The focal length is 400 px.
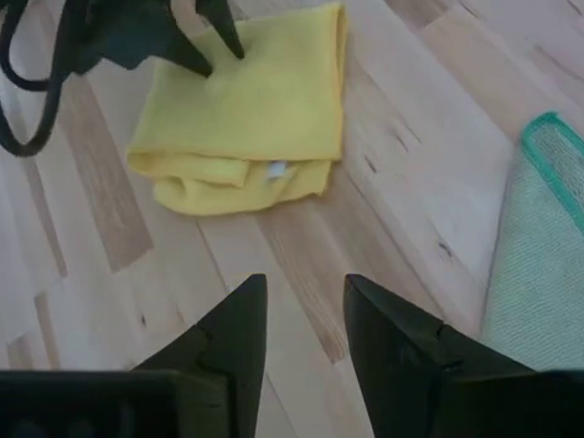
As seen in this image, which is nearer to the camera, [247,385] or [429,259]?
[247,385]

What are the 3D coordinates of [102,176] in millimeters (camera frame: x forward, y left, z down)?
(366, 177, -39)

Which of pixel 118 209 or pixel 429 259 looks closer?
pixel 429 259

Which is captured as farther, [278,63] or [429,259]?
[278,63]

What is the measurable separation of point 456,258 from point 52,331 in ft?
1.09

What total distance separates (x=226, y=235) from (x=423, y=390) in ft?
0.86

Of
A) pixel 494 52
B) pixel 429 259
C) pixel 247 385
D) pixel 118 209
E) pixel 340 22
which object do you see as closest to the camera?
pixel 247 385

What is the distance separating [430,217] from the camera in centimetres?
27.4

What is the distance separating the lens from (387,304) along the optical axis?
0.09m

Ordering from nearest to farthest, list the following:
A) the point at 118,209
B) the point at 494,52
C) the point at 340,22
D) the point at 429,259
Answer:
the point at 429,259
the point at 494,52
the point at 340,22
the point at 118,209

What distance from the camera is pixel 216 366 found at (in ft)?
0.19

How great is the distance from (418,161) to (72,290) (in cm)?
30.5

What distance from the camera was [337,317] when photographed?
275mm

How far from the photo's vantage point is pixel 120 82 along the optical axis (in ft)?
1.27

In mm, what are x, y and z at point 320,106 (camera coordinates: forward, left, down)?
(302, -21, -84)

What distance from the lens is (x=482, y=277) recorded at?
0.26 meters

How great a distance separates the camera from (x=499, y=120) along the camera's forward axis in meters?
0.28

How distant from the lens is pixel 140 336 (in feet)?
1.03

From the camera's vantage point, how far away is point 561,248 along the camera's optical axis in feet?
0.81

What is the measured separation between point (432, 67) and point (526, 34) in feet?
0.21

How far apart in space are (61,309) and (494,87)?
38.6 centimetres

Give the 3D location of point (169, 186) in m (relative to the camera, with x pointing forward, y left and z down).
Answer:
(0.327, 0.101, -0.027)

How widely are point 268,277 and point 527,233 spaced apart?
16.9 centimetres
